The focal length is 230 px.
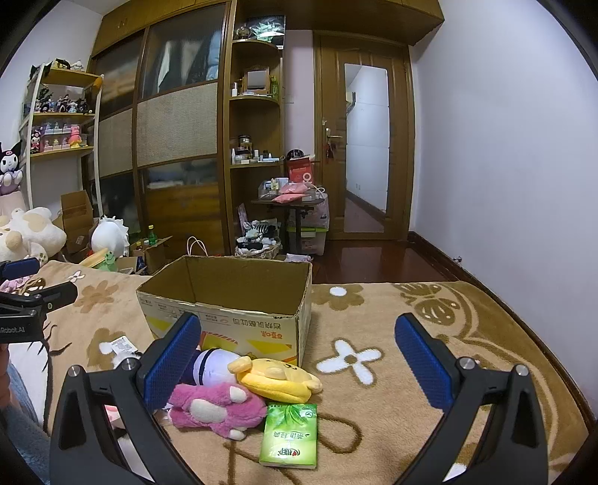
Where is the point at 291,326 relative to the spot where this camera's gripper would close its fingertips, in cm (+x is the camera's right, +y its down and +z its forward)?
(-0.8, 4.9, 11.2)

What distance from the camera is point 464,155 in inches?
45.68

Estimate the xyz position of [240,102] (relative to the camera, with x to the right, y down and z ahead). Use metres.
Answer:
(-0.358, -0.906, 1.204)

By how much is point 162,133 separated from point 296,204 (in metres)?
1.017

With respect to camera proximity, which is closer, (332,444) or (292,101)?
(332,444)

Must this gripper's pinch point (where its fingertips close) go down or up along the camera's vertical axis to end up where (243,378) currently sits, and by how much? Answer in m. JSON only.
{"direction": "down", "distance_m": 0.097}

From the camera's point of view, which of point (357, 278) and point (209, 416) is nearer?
point (209, 416)

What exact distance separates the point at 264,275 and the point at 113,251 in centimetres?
100.8

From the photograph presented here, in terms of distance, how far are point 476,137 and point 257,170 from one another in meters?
1.493

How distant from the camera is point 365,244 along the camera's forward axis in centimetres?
204.1

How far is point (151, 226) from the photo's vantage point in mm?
1157

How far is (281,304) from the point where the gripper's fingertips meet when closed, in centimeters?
27.7

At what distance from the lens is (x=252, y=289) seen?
0.398 m

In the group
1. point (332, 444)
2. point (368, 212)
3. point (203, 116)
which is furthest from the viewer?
point (368, 212)

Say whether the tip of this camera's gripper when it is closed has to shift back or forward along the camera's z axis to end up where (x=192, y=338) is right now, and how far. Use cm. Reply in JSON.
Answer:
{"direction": "back", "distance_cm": 4.1}

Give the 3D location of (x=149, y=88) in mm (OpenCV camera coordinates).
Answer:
(-1036, -1112, 1071)

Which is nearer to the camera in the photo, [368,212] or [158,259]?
[158,259]

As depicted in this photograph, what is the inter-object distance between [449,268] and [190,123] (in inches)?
79.88

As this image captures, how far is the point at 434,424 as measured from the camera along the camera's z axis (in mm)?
175

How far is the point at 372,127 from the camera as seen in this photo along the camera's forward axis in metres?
1.749

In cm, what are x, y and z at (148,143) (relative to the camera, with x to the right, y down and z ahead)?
(-100.1, -70.1, 119.9)

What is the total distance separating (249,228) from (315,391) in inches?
52.28

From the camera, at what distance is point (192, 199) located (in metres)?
1.432

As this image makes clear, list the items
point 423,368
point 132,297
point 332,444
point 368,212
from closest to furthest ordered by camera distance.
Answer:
point 423,368
point 332,444
point 132,297
point 368,212

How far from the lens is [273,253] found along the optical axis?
141.3cm

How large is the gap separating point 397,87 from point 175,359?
7.631 feet

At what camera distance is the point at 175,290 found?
0.371 metres
